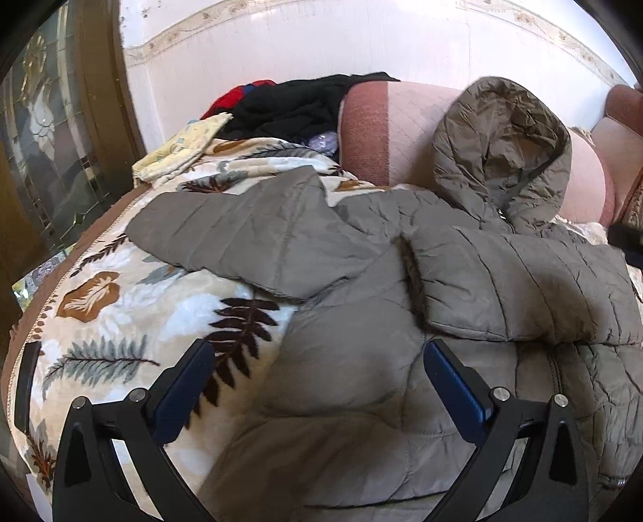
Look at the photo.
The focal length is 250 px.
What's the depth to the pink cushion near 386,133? 412 millimeters
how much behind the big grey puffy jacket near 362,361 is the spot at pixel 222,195 212 millimeters
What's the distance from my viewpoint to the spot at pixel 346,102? 459 millimeters
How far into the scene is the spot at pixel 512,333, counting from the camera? 149 millimeters
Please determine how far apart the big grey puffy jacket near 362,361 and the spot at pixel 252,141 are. 498 millimeters
